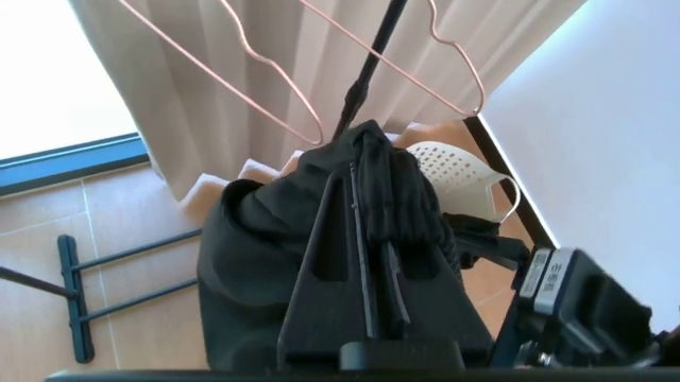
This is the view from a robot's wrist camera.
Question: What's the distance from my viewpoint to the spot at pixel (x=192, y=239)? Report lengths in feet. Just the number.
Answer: 4.1

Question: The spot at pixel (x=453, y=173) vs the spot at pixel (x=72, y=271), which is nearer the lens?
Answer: spot at pixel (x=72, y=271)

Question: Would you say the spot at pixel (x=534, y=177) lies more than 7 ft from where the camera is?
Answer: no

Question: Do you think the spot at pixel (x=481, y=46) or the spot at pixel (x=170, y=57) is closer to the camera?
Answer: spot at pixel (x=170, y=57)

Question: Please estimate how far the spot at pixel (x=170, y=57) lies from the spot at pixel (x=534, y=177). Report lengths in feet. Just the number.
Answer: 4.8

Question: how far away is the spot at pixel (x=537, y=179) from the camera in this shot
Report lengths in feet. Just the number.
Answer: 4.9

